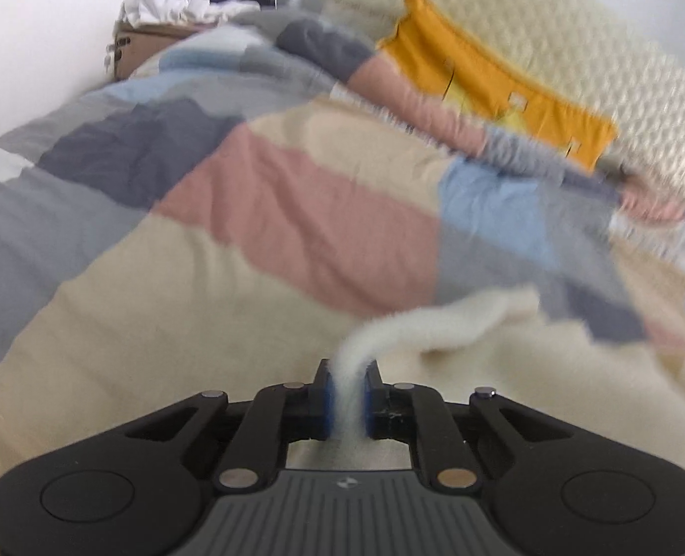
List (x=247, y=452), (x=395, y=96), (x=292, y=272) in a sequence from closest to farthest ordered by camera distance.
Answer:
(x=247, y=452), (x=292, y=272), (x=395, y=96)

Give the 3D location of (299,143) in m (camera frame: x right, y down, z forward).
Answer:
(-0.049, -0.155, 0.407)

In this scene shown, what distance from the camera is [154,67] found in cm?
51.8

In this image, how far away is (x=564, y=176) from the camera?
56.4 cm

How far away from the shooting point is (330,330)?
9.65 inches

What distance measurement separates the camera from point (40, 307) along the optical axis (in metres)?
0.175

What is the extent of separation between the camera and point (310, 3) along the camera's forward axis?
0.897 meters

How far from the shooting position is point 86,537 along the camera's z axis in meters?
0.037

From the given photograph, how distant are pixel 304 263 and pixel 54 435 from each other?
8.25 inches

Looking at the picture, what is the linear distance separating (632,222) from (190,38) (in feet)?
2.892

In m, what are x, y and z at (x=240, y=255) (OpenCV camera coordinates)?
(-0.073, -0.016, 0.261)

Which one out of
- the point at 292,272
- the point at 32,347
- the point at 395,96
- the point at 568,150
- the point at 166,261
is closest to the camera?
the point at 32,347

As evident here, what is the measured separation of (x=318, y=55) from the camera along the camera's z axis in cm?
51.8

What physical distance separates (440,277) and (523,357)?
133mm

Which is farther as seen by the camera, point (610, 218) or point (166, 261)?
point (610, 218)

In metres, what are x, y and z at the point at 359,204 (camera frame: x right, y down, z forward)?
(0.016, -0.072, 0.361)

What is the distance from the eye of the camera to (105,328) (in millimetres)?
185

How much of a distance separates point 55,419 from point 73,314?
6.9 cm

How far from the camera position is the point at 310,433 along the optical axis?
9.8 centimetres

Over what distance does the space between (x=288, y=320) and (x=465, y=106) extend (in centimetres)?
65.8

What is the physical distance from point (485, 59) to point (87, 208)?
2.849ft

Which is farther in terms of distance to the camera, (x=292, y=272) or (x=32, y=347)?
(x=292, y=272)

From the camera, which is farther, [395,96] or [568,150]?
[568,150]
